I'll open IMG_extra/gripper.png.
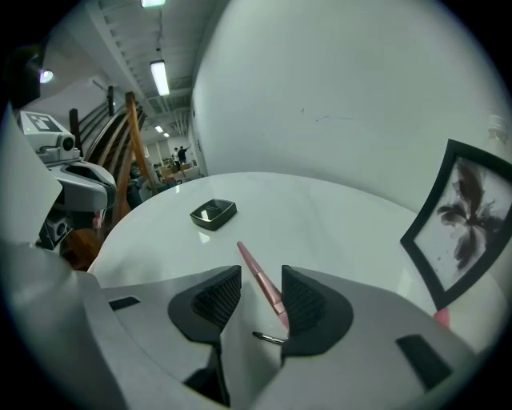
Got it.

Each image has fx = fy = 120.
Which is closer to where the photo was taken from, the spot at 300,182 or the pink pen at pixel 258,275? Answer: the pink pen at pixel 258,275
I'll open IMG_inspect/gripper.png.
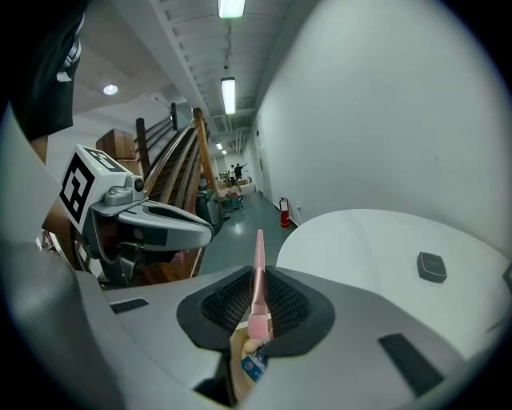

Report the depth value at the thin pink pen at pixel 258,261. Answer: 125 mm
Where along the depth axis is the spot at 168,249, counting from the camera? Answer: 113 mm
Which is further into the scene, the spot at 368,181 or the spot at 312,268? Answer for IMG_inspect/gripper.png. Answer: the spot at 368,181
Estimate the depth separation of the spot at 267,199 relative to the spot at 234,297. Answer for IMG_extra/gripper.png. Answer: 183 mm
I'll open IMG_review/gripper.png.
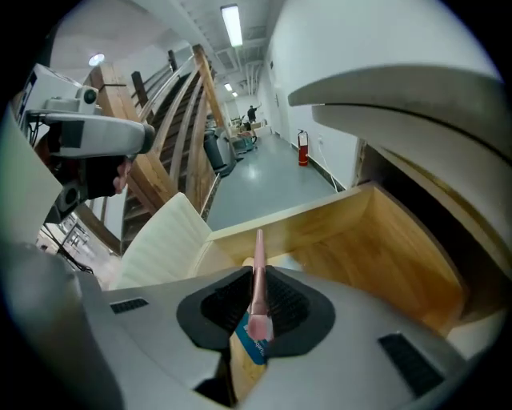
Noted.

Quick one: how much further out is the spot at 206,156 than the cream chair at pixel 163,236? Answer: 1383 mm
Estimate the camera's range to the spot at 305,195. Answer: 1185 mm
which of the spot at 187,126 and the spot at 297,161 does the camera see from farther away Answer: the spot at 297,161
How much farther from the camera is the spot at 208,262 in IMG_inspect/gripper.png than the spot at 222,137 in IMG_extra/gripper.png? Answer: 307 mm
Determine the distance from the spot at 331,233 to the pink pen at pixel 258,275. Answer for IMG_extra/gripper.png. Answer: 119 mm
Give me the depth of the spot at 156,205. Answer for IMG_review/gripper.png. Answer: 547 mm
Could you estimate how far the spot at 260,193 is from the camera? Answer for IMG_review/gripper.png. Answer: 1399 mm
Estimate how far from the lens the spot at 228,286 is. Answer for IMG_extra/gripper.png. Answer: 81 mm
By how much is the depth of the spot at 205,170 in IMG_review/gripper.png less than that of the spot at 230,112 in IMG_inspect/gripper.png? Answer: 809 mm
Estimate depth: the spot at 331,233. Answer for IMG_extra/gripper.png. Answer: 160 mm
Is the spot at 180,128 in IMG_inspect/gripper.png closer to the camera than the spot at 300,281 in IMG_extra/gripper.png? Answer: no
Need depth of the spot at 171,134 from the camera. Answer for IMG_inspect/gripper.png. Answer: 3115 mm
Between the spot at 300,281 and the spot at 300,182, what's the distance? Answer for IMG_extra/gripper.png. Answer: 309 mm
